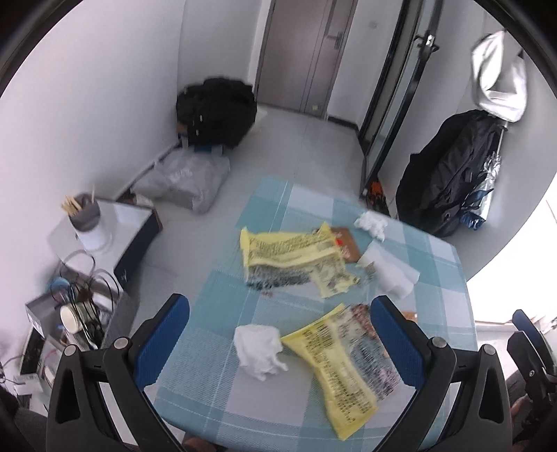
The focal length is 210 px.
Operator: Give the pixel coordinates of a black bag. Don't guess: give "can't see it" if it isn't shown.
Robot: (216, 111)
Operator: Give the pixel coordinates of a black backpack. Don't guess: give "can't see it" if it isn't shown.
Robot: (449, 174)
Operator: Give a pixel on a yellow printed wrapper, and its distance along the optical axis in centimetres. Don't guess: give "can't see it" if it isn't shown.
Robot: (341, 376), 17 centimeters
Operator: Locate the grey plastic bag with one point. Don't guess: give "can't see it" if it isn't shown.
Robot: (185, 181)
